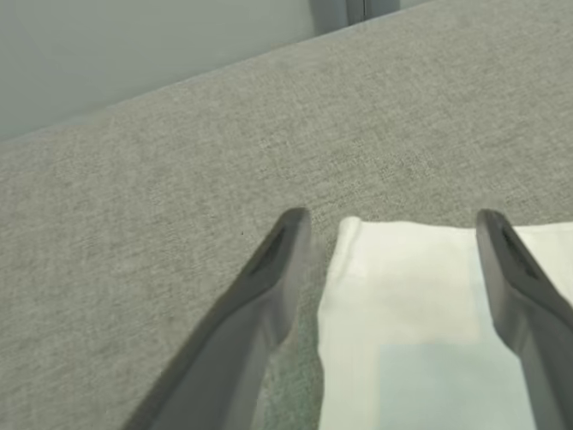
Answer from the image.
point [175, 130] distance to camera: 18.5 cm.
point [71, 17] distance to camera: 42.2 cm.
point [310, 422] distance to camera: 11.6 cm.
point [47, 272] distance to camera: 16.1 cm.
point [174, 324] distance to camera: 13.9 cm.
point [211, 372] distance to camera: 6.9 cm.
